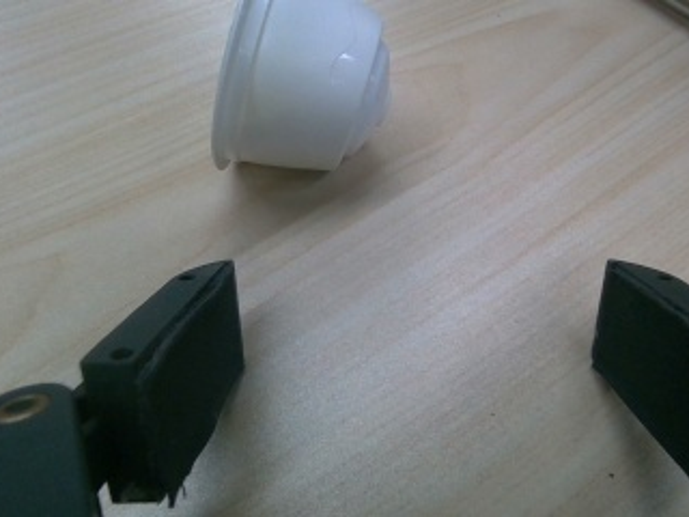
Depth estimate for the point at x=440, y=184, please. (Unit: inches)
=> 5.0 inches.
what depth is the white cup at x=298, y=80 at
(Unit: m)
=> 0.099 metres.
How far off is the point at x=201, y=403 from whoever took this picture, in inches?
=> 3.0 inches.
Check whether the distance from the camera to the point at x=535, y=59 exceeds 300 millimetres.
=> No.
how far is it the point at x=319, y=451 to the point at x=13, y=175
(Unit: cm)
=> 11.5 centimetres.
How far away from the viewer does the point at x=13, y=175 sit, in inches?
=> 5.4 inches.
